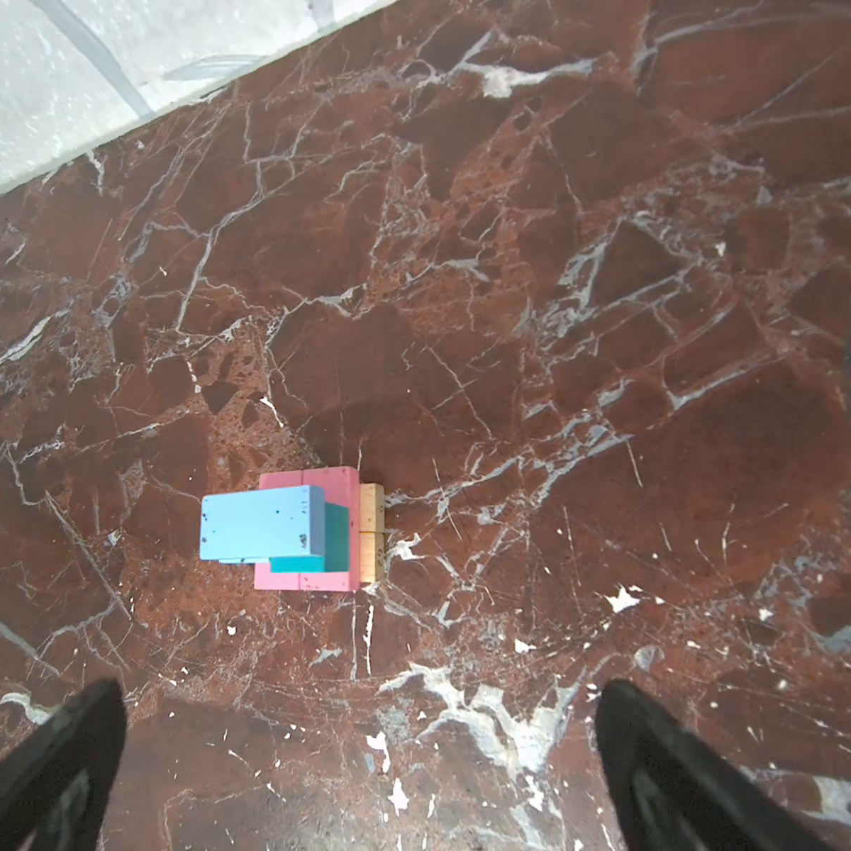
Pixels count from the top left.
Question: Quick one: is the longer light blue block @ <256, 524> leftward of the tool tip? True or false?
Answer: True.

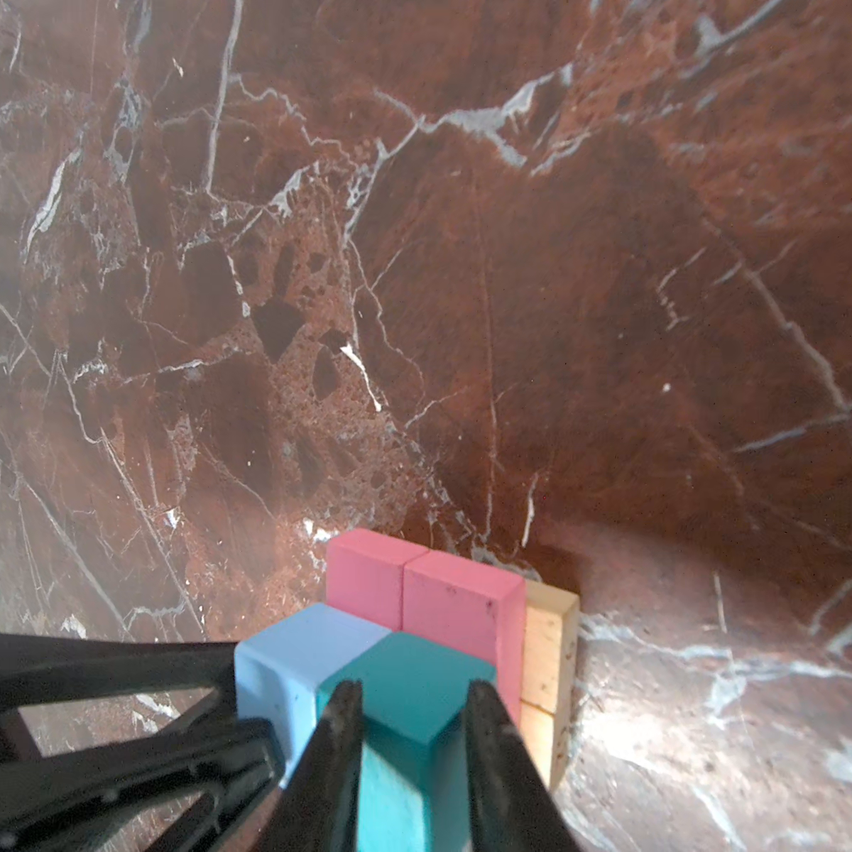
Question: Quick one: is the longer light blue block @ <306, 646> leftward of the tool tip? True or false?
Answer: True.

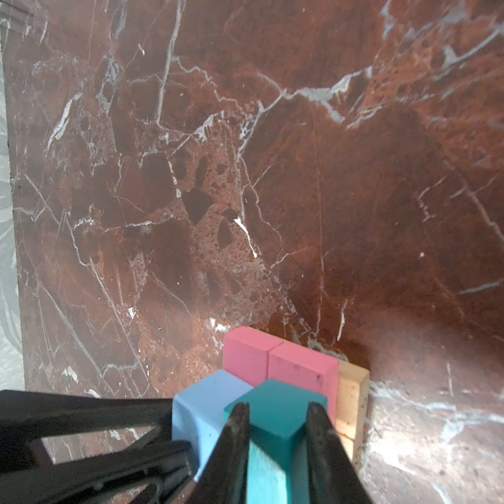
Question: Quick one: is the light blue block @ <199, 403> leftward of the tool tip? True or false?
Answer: True.

